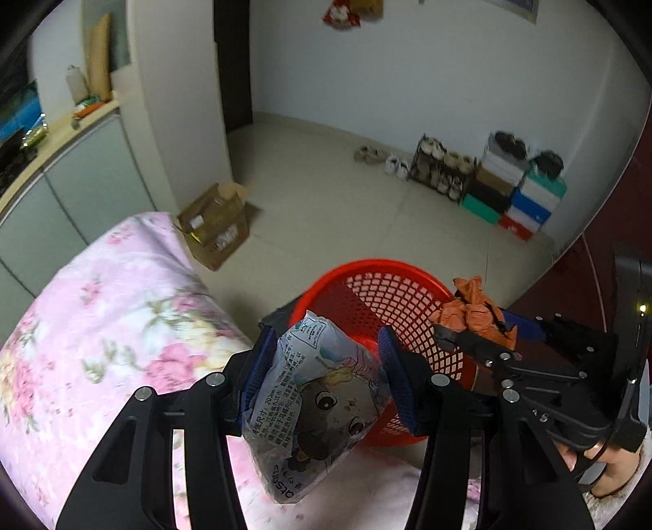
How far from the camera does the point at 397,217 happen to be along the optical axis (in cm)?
133.5

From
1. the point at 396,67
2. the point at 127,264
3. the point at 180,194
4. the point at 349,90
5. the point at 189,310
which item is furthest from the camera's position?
the point at 349,90

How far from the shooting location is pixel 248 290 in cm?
100.9

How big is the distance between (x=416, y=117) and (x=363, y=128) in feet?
1.416

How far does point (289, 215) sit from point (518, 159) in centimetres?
140.5

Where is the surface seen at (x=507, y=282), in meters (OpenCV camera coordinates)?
(1.031, 0.064, 1.155)

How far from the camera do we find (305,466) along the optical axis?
0.227 ft

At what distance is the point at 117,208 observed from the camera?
2.638 feet

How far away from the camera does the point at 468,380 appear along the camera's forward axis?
0.718 feet

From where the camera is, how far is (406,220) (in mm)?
1327

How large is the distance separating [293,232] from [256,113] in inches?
61.47

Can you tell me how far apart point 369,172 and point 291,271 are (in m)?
0.930

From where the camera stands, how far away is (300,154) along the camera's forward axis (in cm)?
163.6

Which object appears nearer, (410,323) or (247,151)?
(410,323)

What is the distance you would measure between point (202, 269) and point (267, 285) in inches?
12.60

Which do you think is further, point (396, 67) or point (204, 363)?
point (396, 67)

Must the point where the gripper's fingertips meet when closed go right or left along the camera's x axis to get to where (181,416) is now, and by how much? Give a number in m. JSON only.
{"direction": "left", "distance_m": 0.044}

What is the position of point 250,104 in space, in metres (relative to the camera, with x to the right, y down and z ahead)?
(-0.684, -1.506, 1.846)

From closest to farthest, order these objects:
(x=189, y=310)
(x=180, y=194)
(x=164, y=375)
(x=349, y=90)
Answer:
(x=164, y=375) → (x=189, y=310) → (x=180, y=194) → (x=349, y=90)

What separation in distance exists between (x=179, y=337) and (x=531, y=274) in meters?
1.773

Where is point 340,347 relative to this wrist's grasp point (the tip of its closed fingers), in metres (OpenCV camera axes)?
(0.006, -0.005, -0.034)

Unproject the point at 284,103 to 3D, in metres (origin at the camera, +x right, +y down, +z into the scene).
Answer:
(-0.352, -1.433, 1.791)

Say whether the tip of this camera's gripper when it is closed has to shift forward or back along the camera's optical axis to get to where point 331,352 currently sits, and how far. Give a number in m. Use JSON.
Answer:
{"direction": "back", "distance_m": 0.037}

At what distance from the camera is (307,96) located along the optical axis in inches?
64.93

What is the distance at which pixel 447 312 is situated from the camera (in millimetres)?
184

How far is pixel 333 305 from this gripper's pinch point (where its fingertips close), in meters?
0.177

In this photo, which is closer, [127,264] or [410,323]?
[127,264]
